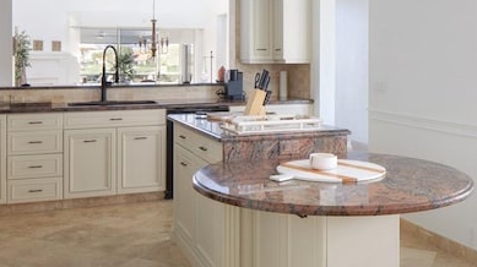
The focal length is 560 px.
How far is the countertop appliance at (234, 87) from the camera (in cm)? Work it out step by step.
Opposite edges: (234, 69), (234, 101)
Actual span ≈ 33.3 cm
Span in the image = 101 - 69 = 32 px
Depth = focal length · actual span / span in the image = 560 · 33.3 / 32 = 582.8 cm
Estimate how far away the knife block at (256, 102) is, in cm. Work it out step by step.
Opposite edges: (255, 88), (255, 116)
Actual span ≈ 16.0 cm
Span in the image = 116 - 88 = 28 px
Depth = focal length · actual span / span in the image = 560 · 16.0 / 28 = 320.0 cm
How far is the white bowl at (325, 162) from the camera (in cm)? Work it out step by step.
Opposite edges: (309, 161), (338, 161)
Actual span ≈ 12.1 cm
Span in the image = 338 - 309 = 29 px
Depth = focal length · actual span / span in the image = 560 · 12.1 / 29 = 233.7 cm
